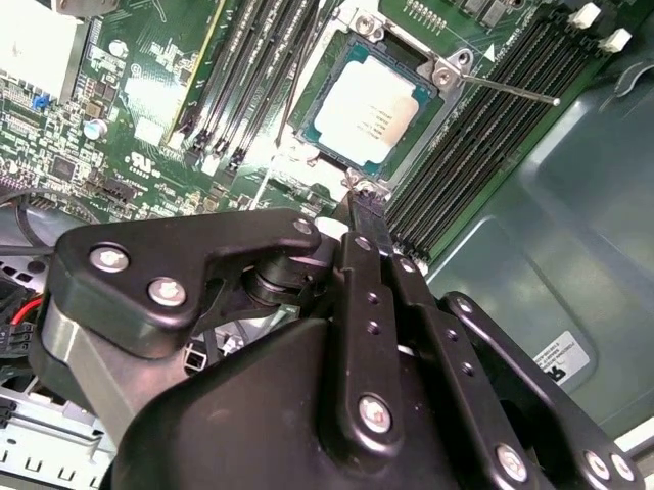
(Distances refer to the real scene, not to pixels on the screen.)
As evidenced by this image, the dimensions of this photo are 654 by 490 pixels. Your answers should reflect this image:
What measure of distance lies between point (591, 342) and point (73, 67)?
25.6cm

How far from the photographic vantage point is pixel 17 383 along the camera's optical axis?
217 mm

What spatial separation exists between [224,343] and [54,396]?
11.6 cm

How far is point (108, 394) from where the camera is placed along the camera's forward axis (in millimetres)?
65

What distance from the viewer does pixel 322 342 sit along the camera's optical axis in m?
0.08

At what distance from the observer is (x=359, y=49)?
191 mm

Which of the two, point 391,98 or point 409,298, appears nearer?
point 409,298

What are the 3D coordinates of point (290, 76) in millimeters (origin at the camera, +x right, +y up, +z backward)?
(-18, 84, -202)

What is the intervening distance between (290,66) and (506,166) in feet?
0.43

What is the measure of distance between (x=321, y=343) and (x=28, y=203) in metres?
0.24

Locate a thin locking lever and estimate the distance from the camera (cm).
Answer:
[512, 90], 16.0 cm

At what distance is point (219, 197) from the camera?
9.37 inches

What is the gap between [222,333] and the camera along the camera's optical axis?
0.31 meters

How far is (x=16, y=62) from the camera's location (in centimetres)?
19.2

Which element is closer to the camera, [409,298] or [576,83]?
[409,298]

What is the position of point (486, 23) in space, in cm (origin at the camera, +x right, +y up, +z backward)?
(7.5, 10.2, -18.7)

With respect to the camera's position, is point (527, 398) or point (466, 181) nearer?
point (527, 398)

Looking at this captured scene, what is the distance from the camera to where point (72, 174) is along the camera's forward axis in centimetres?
23.0

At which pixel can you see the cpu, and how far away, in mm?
[367, 107], 203 mm
